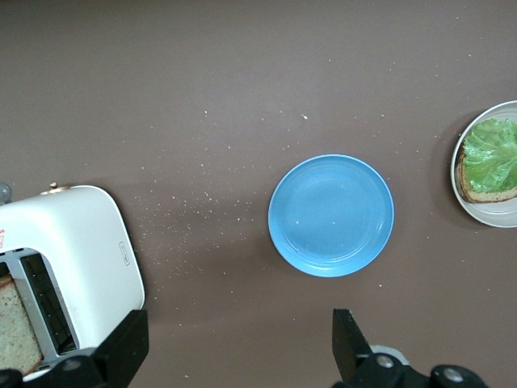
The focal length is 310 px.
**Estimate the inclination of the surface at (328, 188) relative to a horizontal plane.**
3°

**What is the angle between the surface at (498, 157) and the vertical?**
76°

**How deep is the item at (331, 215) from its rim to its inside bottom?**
1.7 cm

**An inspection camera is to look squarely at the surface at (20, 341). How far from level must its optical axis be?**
2°

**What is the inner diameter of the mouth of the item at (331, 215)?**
18.6 cm

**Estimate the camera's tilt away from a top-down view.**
9°

